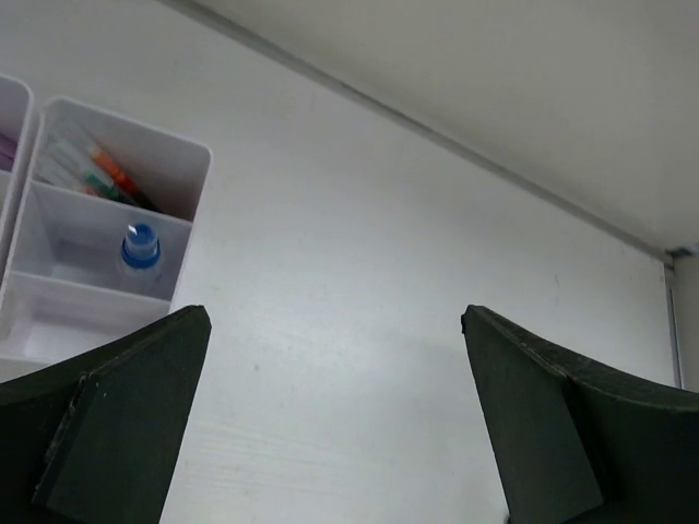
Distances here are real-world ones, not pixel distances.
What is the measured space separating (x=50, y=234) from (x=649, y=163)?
26.68 inches

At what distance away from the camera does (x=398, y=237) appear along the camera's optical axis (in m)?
0.493

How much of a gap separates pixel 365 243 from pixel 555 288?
0.982ft

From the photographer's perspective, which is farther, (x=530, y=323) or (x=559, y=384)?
(x=530, y=323)

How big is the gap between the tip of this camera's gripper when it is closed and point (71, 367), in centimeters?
8.0

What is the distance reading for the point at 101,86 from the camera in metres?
0.390

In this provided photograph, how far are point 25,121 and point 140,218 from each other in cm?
7.9

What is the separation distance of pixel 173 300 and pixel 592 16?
45.0cm

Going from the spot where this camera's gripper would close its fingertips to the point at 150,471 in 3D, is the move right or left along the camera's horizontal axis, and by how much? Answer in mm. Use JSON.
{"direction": "left", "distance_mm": 46}

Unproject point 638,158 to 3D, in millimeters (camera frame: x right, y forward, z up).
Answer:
(380, 563, 146)

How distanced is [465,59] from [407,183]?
151 millimetres

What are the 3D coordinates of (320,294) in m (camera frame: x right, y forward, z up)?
(-0.032, 0.431, -0.026)

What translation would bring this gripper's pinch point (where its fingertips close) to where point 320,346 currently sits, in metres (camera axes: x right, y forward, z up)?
(-0.025, 0.267, -0.060)

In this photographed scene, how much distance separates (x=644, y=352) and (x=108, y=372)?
0.755 metres

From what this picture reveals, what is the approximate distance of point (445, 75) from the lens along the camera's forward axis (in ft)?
1.638

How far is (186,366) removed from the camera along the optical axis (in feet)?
0.426

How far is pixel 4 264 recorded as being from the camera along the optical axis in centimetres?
25.4

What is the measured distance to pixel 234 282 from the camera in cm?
39.6

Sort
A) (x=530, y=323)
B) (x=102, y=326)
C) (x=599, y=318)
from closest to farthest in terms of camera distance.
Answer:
(x=102, y=326)
(x=530, y=323)
(x=599, y=318)

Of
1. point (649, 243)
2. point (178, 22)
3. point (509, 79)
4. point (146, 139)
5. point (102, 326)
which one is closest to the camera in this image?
point (146, 139)

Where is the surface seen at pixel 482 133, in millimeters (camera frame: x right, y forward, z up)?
(175, 576, 182)

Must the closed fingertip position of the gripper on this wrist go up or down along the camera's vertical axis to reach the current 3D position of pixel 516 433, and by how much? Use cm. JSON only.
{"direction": "down", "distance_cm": 2.5}

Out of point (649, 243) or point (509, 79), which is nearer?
point (509, 79)

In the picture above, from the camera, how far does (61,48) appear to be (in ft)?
1.256

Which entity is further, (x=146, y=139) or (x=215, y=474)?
(x=215, y=474)

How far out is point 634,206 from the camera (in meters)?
0.660

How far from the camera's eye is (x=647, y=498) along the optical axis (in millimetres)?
62
